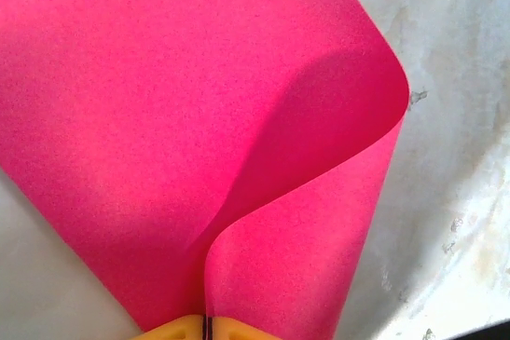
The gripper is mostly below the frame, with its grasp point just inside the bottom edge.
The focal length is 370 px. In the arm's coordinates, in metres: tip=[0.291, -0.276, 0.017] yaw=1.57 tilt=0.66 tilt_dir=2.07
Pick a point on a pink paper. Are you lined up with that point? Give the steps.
Pink paper: pixel (198, 126)
Spot straight below the gripper: (202, 330)
Error right in the picture ≈ -0.002 m
Error up in the picture ≈ 0.052 m
Picture right, in the arm's axes = (cos(yaw), sin(yaw)) = (cos(1.57), sin(1.57)) = (0.001, 1.000)
Picture up, in the arm's axes = (-sin(yaw), cos(yaw)) = (-1.000, 0.001)
Move = error right × picture right + error up × picture up = -0.002 × (0.001, 1.000) + 0.052 × (-1.000, 0.001) = (-0.052, -0.002) m
New position = tip + move = (0.291, -0.276) + (-0.052, -0.002) = (0.239, -0.278) m
Distance to move = √((-0.052)² + (-0.002)²) = 0.052 m
Lined up (within 0.02 m)? 0.052 ≥ 0.02, so no
